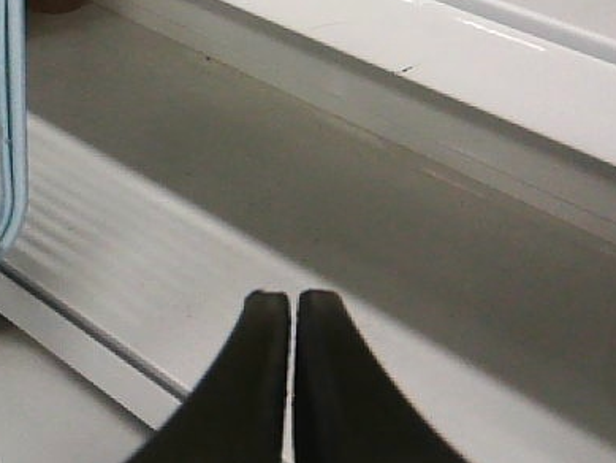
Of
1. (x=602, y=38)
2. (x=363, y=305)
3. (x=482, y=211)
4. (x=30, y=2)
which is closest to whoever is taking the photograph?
(x=602, y=38)

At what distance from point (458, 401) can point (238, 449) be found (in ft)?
1.484

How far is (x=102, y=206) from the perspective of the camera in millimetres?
617

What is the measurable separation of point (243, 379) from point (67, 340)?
472mm

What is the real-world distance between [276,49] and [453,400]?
399 mm

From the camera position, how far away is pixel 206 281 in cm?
56.3

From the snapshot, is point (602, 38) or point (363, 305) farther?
point (363, 305)

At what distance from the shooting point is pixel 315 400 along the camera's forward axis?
0.091 meters

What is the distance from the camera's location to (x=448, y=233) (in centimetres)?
63.9

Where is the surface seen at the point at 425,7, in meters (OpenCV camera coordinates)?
(0.041, -0.077, 0.266)

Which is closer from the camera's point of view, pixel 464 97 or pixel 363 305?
pixel 464 97

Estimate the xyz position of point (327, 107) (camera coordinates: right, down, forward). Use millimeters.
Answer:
(20, -120, 756)

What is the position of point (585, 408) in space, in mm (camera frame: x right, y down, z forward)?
(176, 110, 519)

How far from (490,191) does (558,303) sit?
133 mm

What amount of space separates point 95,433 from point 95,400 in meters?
0.031

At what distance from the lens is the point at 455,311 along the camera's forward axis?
571mm

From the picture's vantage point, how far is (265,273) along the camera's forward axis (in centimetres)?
57.6

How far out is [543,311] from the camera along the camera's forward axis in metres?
0.582

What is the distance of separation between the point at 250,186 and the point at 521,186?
23.3 centimetres

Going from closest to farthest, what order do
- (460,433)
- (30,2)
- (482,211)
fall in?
(460,433) → (482,211) → (30,2)

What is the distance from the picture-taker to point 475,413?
0.506 m

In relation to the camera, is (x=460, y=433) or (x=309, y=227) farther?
(x=309, y=227)

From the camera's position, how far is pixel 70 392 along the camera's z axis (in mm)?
770
